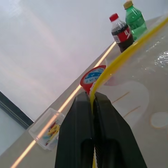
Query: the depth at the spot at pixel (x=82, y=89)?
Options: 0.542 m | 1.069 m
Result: 0.542 m
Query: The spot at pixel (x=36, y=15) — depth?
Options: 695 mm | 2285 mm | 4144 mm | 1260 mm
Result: 695 mm
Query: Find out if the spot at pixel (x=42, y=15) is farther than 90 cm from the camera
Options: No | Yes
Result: No
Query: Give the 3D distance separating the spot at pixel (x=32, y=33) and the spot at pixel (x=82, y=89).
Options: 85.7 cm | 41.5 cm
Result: 41.5 cm
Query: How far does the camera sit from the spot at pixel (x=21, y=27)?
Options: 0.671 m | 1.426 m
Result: 0.671 m
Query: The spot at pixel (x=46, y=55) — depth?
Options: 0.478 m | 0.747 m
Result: 0.747 m
